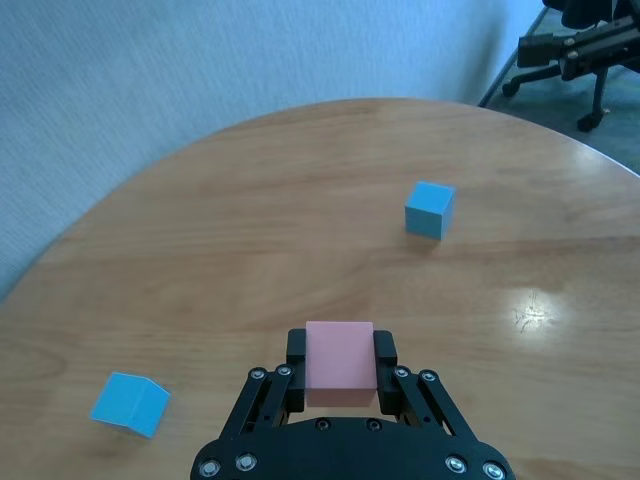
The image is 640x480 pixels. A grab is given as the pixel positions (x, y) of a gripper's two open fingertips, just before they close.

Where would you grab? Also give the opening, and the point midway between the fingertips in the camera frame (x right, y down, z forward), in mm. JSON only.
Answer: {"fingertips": [[116, 462], [151, 364]], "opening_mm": 65, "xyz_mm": [-124, 114, 268]}

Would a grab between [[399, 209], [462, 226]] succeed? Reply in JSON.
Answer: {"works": true}

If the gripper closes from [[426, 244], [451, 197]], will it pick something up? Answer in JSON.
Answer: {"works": true}

